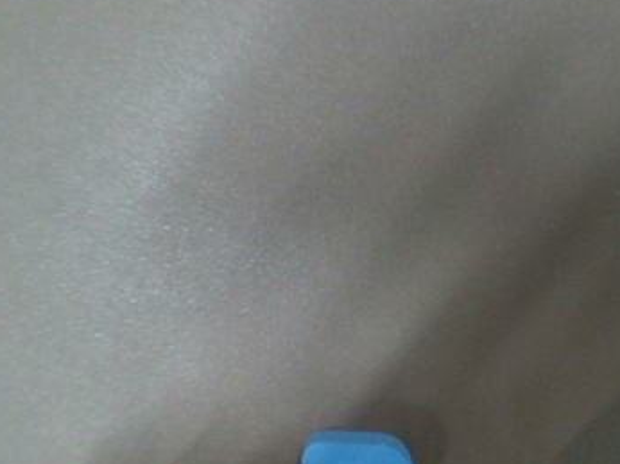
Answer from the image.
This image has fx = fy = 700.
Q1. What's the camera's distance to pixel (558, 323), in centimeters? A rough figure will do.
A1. 14 centimeters

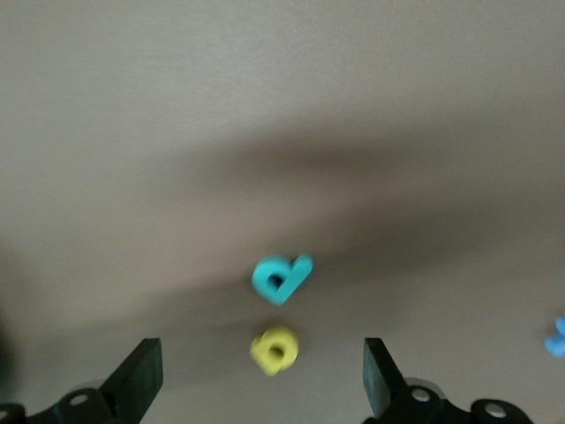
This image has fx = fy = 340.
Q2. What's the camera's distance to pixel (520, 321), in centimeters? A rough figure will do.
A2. 21 centimeters

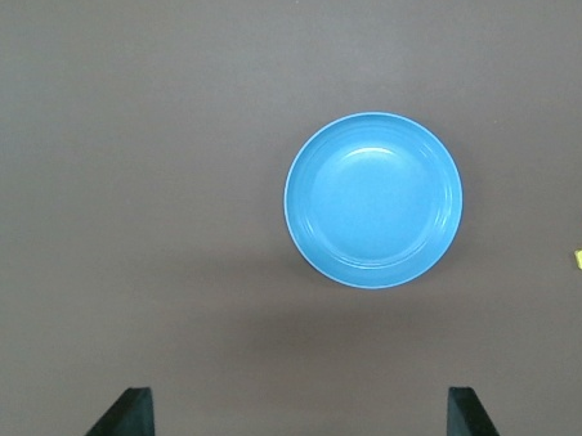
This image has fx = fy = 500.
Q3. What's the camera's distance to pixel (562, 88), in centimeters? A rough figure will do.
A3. 54 centimeters

